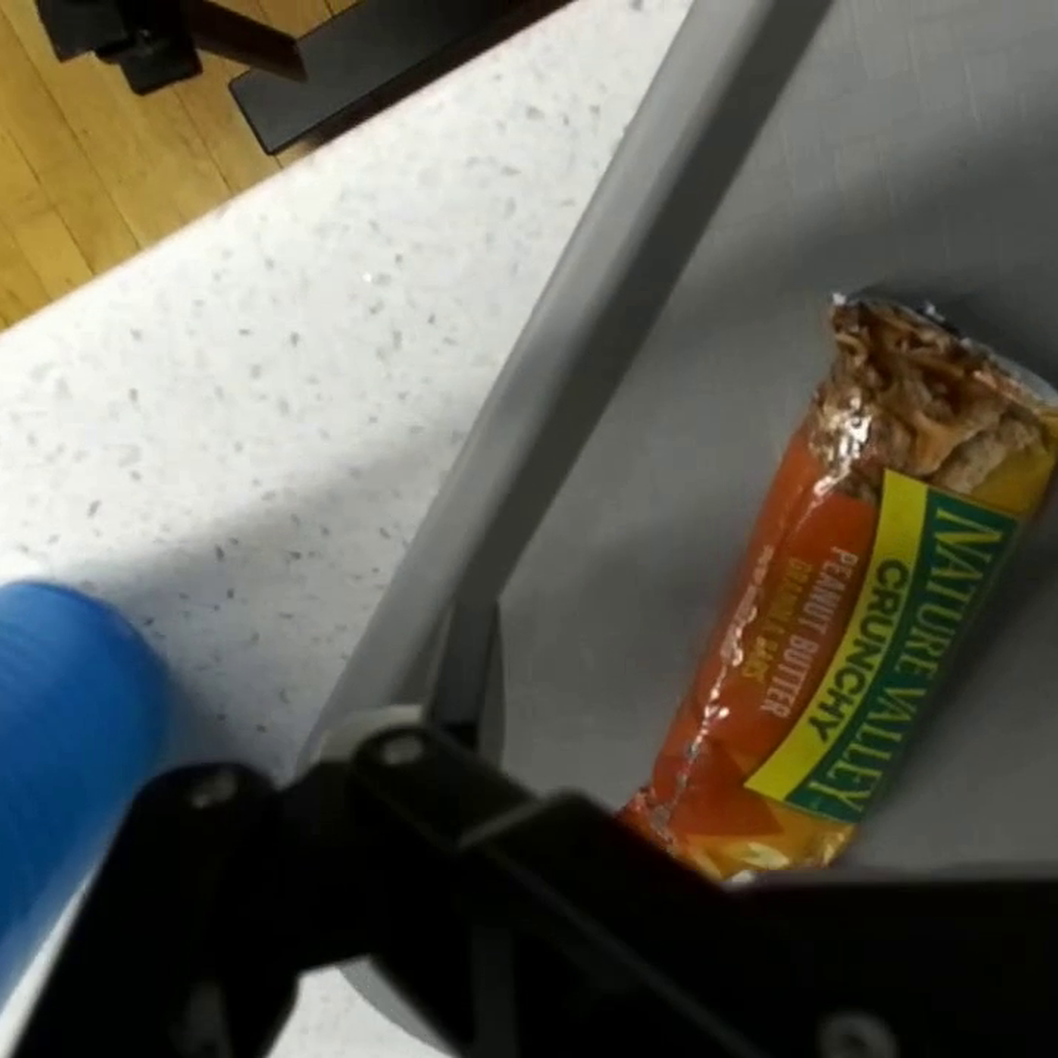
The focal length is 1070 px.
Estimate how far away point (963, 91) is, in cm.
18.9
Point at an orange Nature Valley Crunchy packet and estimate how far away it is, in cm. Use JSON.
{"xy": [927, 445], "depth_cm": 18.4}
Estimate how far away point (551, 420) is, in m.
0.203
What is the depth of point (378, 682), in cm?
21.7
